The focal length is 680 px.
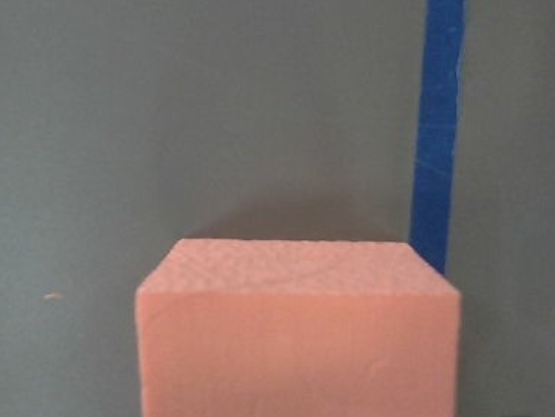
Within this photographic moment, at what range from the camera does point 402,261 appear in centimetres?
16.1

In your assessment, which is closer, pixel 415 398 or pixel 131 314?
pixel 415 398

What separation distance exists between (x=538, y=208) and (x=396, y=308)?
0.078m

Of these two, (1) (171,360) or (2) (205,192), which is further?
(2) (205,192)

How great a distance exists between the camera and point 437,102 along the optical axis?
0.179 meters

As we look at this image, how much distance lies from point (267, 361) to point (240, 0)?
97mm

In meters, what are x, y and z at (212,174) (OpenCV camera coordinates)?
(-0.017, -0.009, 0.181)

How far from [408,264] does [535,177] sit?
48mm

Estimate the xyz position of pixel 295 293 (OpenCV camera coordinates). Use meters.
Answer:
(0.003, 0.015, 0.122)

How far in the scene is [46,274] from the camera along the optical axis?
184 millimetres

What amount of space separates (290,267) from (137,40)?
75 mm

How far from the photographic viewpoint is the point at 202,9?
17.5cm

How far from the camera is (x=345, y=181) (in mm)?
181

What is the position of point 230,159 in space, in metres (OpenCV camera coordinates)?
(-0.012, -0.013, 0.180)

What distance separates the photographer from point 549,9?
17.6 centimetres

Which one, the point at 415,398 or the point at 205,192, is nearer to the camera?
the point at 415,398

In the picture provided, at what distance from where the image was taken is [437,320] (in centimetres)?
12.2

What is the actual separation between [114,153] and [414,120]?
0.260 ft

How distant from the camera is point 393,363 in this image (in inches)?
4.83

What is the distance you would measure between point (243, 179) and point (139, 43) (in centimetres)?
4.5

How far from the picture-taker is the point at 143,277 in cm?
18.4
